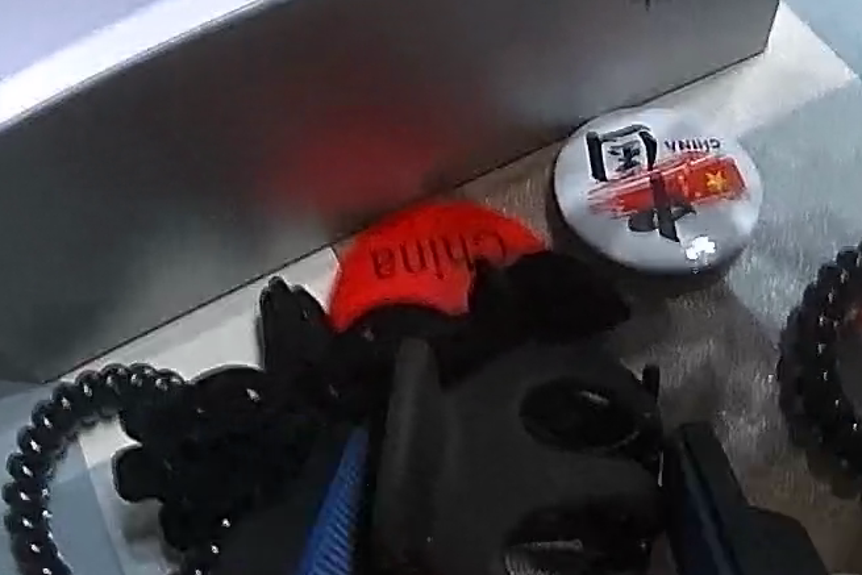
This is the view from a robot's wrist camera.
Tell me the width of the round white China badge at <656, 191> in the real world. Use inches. about 1.6 inches
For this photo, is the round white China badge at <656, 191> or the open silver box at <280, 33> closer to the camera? the open silver box
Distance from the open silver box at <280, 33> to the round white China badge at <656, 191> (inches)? about 3.1 inches
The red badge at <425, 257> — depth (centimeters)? about 15.1 centimeters
